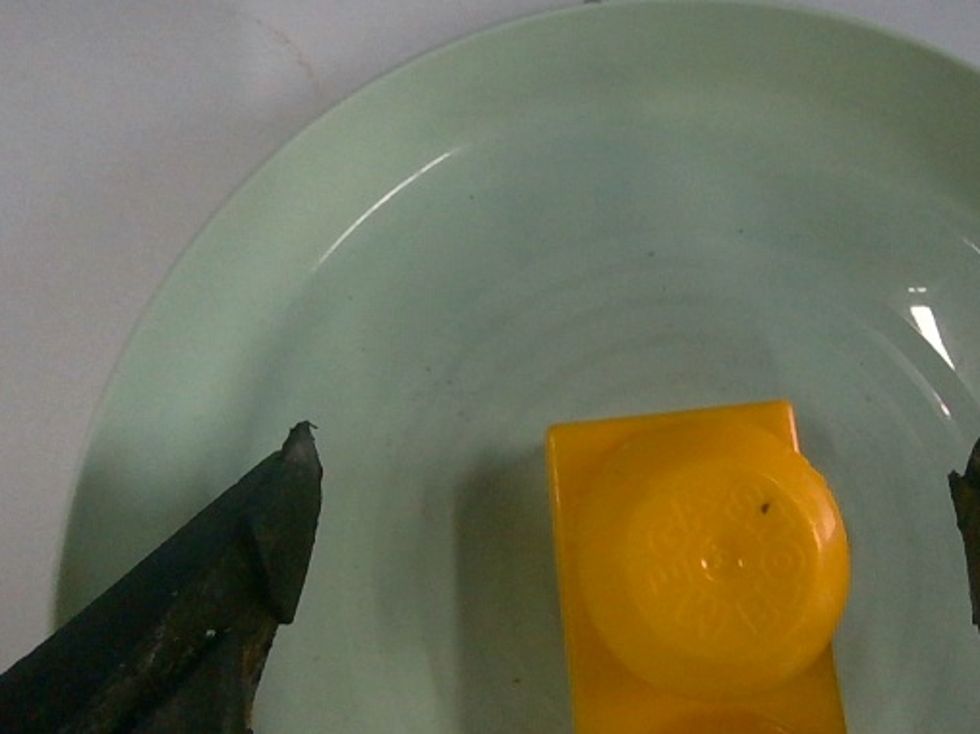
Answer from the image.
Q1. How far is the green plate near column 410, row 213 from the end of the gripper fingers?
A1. 6 centimeters.

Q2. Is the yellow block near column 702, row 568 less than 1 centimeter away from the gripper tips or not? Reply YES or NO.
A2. NO.

